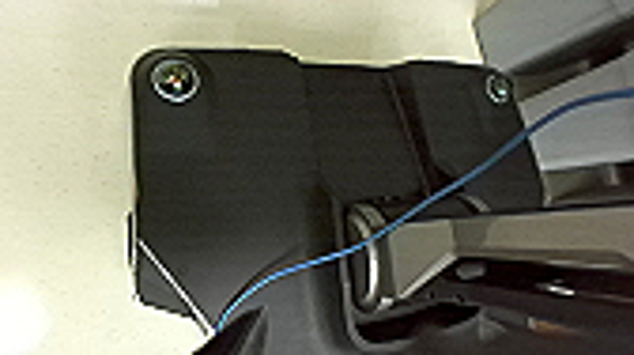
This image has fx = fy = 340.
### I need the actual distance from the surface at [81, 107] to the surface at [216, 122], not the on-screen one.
390mm.

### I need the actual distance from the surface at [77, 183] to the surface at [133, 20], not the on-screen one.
348mm.

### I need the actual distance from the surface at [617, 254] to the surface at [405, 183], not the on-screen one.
341mm.

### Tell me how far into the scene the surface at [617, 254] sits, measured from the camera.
196mm.

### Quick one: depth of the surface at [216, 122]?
442mm.

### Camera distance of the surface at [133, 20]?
706mm.

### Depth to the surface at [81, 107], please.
654mm.

